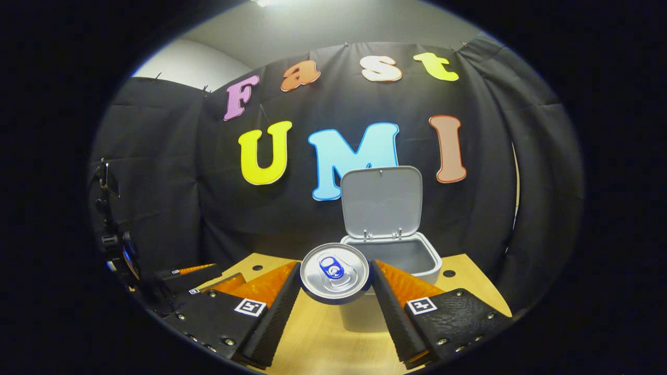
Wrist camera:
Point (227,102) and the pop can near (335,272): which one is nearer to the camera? the pop can near (335,272)
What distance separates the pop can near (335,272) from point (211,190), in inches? 37.6 in or so.
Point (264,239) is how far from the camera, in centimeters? 75.5 cm.
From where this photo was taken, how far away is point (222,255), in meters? Somewhere near 0.759 m.
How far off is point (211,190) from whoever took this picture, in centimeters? About 75.6 cm.
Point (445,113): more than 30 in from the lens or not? No
